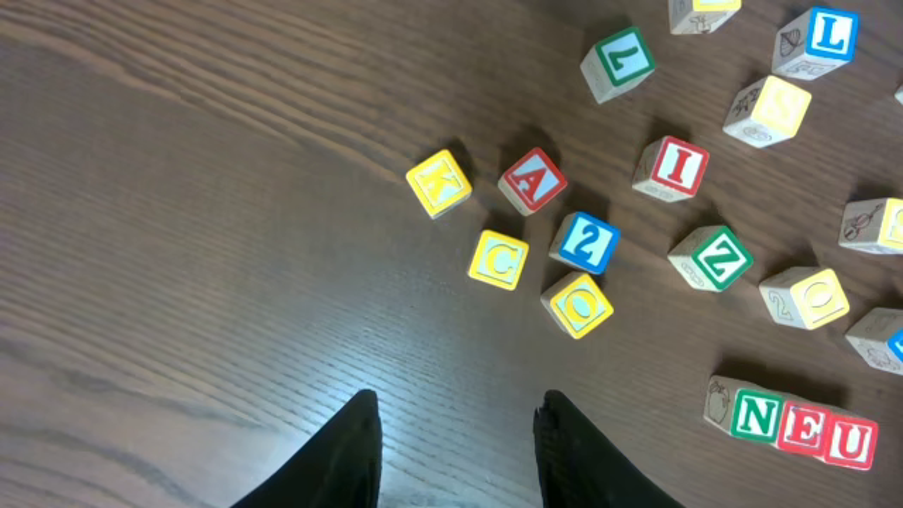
The green-faced cube @ (618, 64) is positioned to the gripper's right.
To be aimed dead at the green-faced cube @ (618, 64), I should move in my camera view up.
The yellow block @ (438, 181) is located nineteen centimetres from the end effector's fingertips.
The approach depth from the fingertips to the green-faced cube @ (618, 64) is about twenty-three centimetres.
